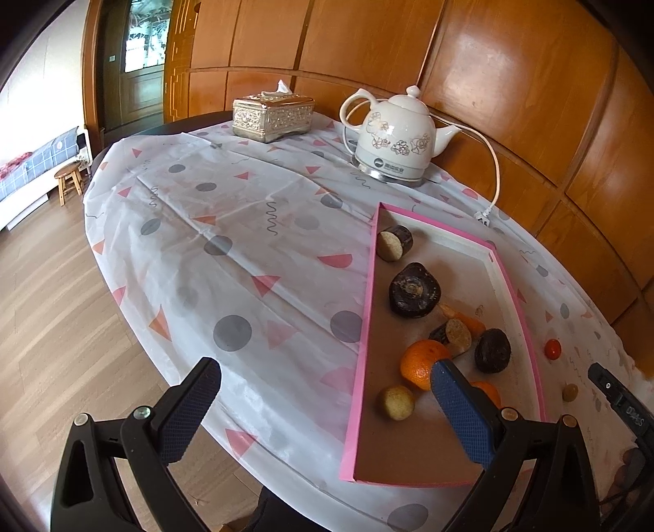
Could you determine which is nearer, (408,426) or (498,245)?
(408,426)

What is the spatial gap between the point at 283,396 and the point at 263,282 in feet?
0.334

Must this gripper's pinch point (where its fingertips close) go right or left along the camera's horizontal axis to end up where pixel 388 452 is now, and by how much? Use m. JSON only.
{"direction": "right", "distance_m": 0.044}

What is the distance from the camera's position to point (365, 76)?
18.08 inches

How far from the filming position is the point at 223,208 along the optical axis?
284 mm

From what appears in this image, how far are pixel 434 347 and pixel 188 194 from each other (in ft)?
1.126

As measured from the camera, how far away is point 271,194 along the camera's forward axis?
323 mm

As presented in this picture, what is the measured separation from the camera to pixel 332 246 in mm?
275

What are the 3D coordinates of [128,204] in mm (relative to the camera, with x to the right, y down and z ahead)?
(-277, -114, 261)

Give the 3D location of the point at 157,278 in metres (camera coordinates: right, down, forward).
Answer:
(-0.162, -0.006, 0.205)

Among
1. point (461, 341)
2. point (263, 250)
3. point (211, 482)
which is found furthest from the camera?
point (211, 482)

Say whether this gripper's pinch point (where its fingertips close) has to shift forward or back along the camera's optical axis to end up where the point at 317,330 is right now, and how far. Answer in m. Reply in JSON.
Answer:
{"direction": "forward", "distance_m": 0.069}

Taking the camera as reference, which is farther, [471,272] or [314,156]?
[314,156]

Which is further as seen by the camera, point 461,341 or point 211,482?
point 211,482

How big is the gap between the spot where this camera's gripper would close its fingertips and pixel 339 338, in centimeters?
6.9

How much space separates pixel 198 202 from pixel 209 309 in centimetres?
17.2

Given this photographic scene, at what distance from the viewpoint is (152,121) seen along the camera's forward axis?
7.870 feet

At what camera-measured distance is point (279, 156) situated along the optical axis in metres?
0.420

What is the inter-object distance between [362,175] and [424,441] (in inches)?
15.78

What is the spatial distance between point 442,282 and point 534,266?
25.5 cm

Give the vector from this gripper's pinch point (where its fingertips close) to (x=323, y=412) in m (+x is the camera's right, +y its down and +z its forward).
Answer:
(-0.001, 0.053, 0.028)

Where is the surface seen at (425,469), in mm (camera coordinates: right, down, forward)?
(72, 132, 134)

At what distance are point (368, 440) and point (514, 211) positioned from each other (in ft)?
1.823

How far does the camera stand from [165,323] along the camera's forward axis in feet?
0.623

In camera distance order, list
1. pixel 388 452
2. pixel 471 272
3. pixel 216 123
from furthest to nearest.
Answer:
pixel 216 123
pixel 471 272
pixel 388 452

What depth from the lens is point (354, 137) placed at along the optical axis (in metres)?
0.490

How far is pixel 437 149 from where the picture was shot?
396 millimetres
